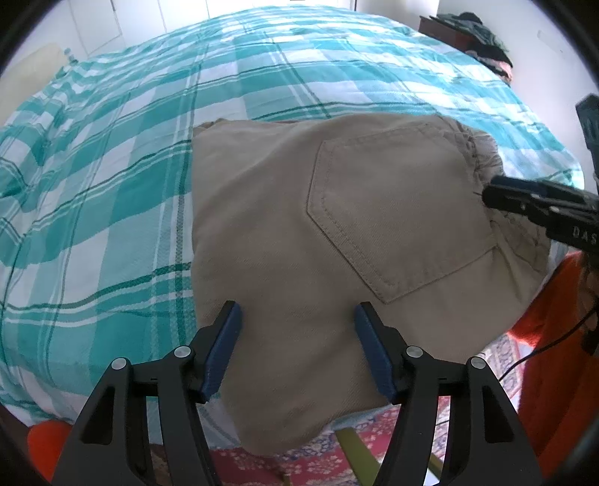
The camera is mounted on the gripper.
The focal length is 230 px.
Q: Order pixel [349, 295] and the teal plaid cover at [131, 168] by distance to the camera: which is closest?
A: Between pixel [349, 295] and the teal plaid cover at [131, 168], the one closer to the camera is pixel [349, 295].
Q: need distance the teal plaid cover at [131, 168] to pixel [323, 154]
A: Measured in 3D, the distance from the teal plaid cover at [131, 168] to pixel [323, 154] is 24.7 centimetres.
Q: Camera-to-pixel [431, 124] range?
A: The distance from the camera to pixel [431, 124] comes out to 15.9 centimetres.
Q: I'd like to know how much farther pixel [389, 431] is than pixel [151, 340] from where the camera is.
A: Along the depth axis, pixel [389, 431] lies beyond pixel [151, 340] by 32.5 centimetres.
